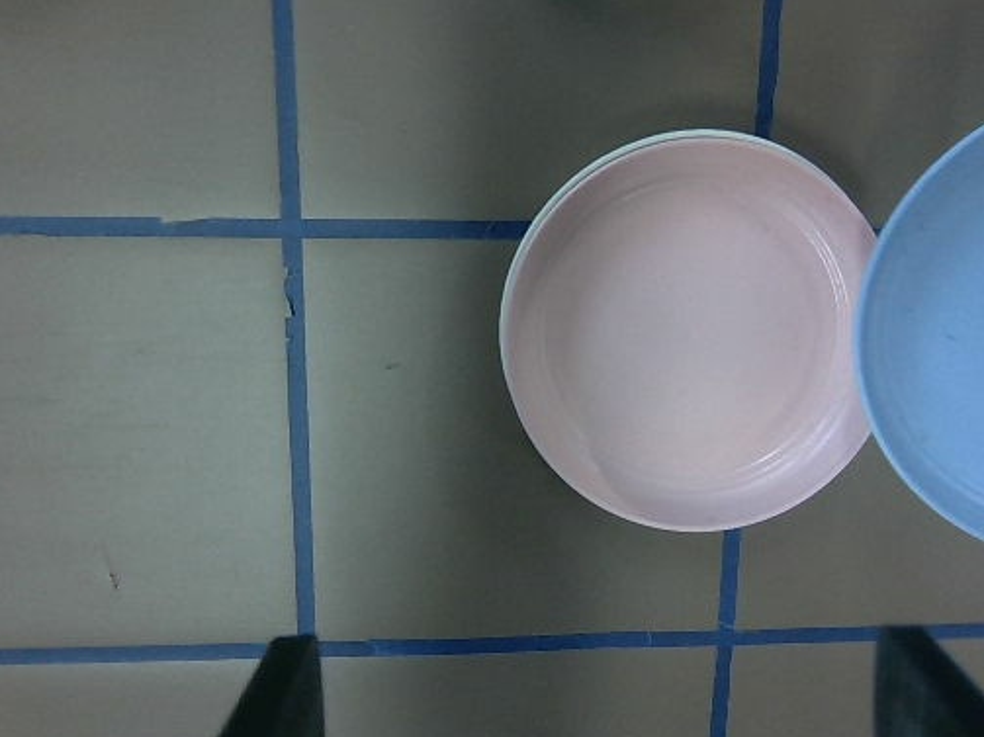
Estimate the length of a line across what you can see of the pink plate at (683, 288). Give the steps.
True span ≈ 21.1 cm
Opposite edges: (679, 528), (692, 131)
Span in pixels = √((692 - 679)² + (528 - 131)²) = 397 px
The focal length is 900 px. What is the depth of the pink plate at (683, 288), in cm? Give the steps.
Distance = focal length × true span / span in pixels = 900 × 21.1 / 397 = 47.8 cm
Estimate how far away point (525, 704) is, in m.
0.541
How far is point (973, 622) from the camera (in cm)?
54.3
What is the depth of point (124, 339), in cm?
48.8
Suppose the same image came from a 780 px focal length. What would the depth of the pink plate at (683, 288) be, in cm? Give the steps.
Distance = focal length × true span / span in pixels = 780 × 21.1 / 397 = 41.5 cm
